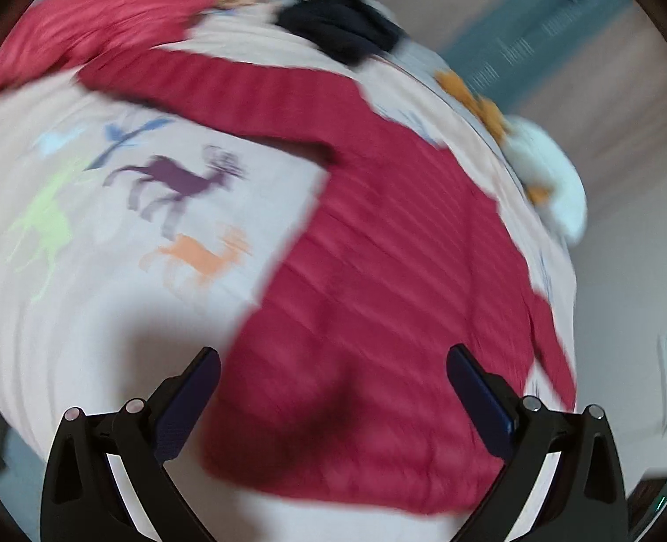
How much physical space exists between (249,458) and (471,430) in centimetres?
19.6

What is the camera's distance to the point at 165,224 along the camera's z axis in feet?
0.569

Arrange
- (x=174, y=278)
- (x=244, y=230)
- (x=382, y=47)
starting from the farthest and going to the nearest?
1. (x=382, y=47)
2. (x=244, y=230)
3. (x=174, y=278)

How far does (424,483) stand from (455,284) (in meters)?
0.212

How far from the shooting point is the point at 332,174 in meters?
0.273

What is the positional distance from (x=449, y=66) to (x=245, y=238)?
142.5 centimetres

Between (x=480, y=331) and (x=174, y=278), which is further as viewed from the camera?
(x=480, y=331)

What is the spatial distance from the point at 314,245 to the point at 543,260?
2.763 feet

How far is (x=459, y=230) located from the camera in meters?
0.352

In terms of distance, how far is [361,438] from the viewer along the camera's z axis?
0.160 meters

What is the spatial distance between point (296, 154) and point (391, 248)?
0.145m

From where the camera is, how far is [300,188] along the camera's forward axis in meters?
0.258

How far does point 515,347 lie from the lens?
0.319m

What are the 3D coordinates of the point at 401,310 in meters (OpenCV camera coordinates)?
(0.059, 0.034, 0.228)

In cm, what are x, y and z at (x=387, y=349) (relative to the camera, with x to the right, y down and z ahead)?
(4.2, 6.1, 20.0)

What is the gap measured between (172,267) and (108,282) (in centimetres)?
5.1

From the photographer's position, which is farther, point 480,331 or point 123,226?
point 480,331

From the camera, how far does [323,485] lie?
139 millimetres

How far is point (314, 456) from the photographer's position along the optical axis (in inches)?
5.65

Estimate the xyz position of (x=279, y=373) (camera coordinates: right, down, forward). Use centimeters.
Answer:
(-3.3, 6.3, 15.6)

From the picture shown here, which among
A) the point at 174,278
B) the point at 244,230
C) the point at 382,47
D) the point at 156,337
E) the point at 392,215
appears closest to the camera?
the point at 156,337

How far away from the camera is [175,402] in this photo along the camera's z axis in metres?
0.068
